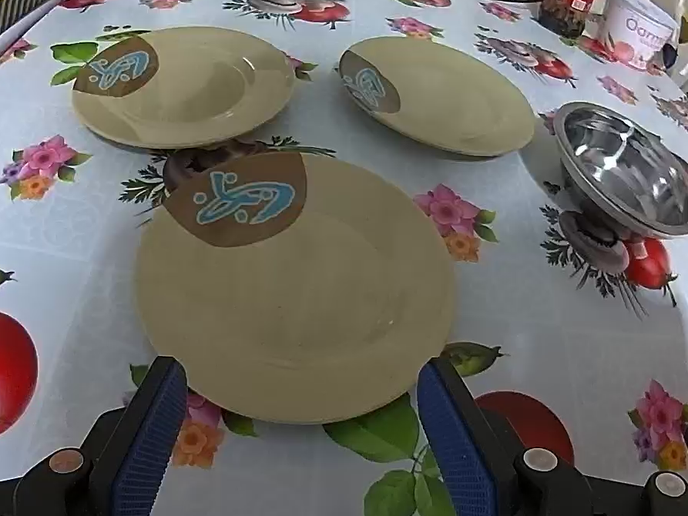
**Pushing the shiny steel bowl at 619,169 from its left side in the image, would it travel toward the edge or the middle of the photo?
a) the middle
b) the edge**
b

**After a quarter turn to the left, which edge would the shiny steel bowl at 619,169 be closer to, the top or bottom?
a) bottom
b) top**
b

